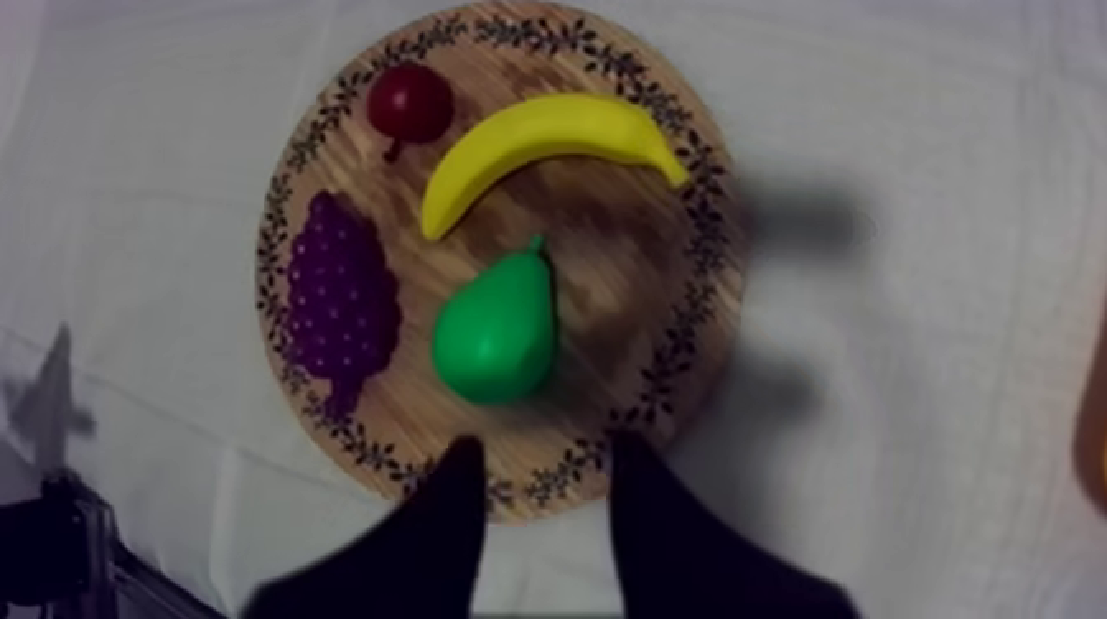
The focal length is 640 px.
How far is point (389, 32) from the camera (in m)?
0.379
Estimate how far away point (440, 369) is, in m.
0.306
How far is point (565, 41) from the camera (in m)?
0.337
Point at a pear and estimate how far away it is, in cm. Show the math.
Position in the image: (493, 343)
Edge pixels: (487, 268), (499, 403)
Size in the image = sqrt((499 - 487)^2 + (403 - 268)^2) = 136 px
True size ≈ 6.6 cm
Depth = focal length * true size / size in the image = 640 * 6.6 / 136 = 31.1 cm
